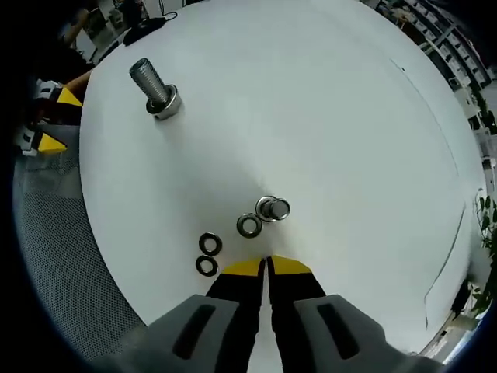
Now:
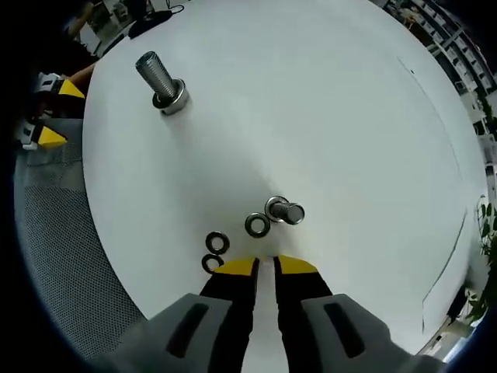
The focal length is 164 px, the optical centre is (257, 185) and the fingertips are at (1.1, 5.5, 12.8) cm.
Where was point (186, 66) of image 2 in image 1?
[180, 71]
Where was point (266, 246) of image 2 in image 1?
[259, 247]
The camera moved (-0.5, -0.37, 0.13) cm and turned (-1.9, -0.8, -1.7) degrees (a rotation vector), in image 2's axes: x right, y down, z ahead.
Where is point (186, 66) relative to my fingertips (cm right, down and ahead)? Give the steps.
Match in image 1: (180, 71)
Lens distortion: too large to triangulate
Depth by eye ≈ 14.2 cm
Right of the camera ≈ -8.3 cm
Down from the camera ≈ -14.0 cm
Offset = (right, down, depth) − fingertips = (-8.3, -14.0, 14.2) − (1.1, 5.5, 12.8) = (-9.4, -19.5, 1.4) cm
Would the fingertips close on that exact spot? no
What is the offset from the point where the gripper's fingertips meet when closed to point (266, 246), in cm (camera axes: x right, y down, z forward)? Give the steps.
Match in image 1: (259, 247)
Lens distortion: small
Without the rotation = (259, 247) rotated by (1.9, 0.8, 1.7) degrees = (260, 241)
Parallax in x = 260 − 266 = -6 px, too small to triangulate
Depth by eye ≈ 12.2 cm
Right of the camera ≈ 0.7 cm
Down from the camera ≈ 4.8 cm
Offset = (right, down, depth) − fingertips = (0.7, 4.8, 12.2) − (1.1, 5.5, 12.8) = (-0.4, -0.7, -0.6) cm
Would the fingertips close on that exact spot? yes
